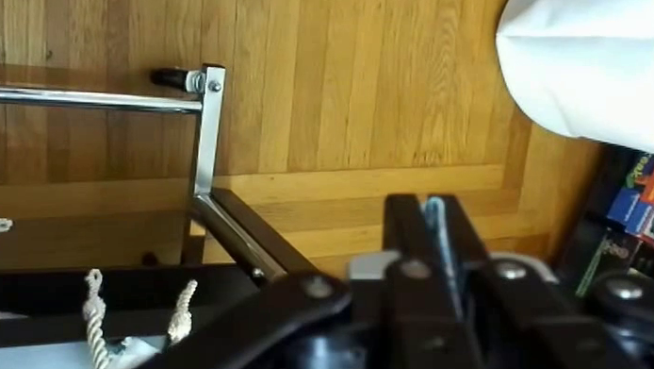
point [489, 189]-the white basket at [591, 32] closer to camera: The white basket at [591, 32].
point [288, 51]-point [503, 85] closer to camera: Point [288, 51].
point [479, 295]-point [229, 146] closer to camera: Point [479, 295].
distance from camera to point [595, 37]: 103.4 centimetres.
